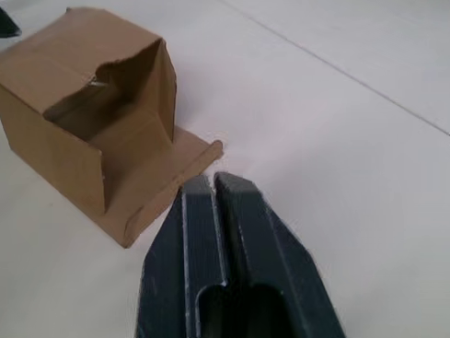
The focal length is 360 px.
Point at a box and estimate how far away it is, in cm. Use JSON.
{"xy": [115, 97], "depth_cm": 30.5}
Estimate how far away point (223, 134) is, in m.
0.283
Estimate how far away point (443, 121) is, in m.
0.283
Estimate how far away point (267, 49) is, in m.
0.355
